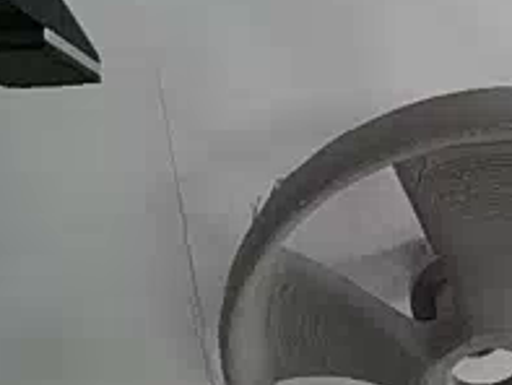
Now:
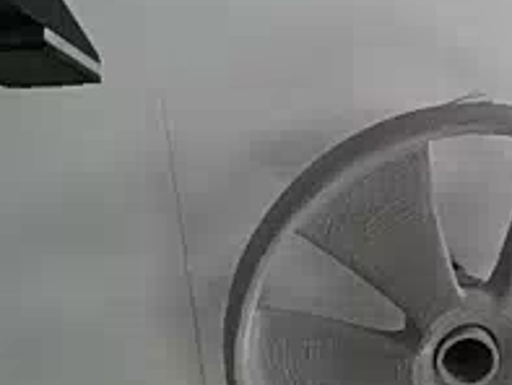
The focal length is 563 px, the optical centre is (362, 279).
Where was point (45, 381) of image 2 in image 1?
[48, 375]
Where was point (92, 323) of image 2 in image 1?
[92, 316]
